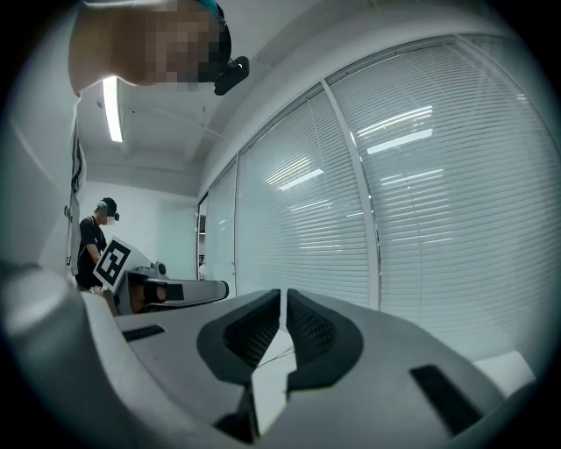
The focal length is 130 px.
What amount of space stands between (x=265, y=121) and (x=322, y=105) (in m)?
0.587

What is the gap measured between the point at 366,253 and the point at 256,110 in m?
1.778

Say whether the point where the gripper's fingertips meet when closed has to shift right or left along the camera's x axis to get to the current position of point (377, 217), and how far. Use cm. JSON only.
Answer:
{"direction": "right", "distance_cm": 36.4}

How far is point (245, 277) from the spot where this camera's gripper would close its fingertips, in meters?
1.033

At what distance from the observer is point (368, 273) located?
43.0cm

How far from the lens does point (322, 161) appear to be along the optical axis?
2.065 ft

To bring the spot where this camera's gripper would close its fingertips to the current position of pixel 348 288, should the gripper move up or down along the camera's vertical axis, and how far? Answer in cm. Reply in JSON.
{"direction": "down", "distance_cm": 21.2}

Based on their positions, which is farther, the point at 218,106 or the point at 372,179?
the point at 218,106

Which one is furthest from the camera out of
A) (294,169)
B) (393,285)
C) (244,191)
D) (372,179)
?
(244,191)

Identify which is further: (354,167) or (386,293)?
(354,167)

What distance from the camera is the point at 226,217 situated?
1.413 meters

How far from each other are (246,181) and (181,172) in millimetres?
2879

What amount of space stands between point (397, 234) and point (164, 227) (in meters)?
3.557

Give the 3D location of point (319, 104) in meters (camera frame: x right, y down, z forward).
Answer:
(0.243, -0.756, 0.661)

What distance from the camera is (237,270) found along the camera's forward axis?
1.132 meters

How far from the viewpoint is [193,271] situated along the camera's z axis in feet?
8.340

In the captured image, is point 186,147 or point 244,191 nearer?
point 244,191

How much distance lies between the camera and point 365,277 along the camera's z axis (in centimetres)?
43.7

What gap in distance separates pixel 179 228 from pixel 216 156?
1.799 meters

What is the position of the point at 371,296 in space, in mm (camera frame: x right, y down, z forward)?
(336, 277, 403)

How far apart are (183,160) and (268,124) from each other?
314.1cm

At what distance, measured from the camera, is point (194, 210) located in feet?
9.331

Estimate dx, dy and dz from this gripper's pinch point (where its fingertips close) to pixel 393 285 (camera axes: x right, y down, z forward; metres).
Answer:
(0.401, 0.167, 0.253)

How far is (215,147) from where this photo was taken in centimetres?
235.3

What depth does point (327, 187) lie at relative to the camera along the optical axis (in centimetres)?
59.7

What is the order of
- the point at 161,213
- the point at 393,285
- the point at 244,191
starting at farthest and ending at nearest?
the point at 161,213, the point at 244,191, the point at 393,285

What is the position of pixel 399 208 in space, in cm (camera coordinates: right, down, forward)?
(41.8, -5.3, 37.8)
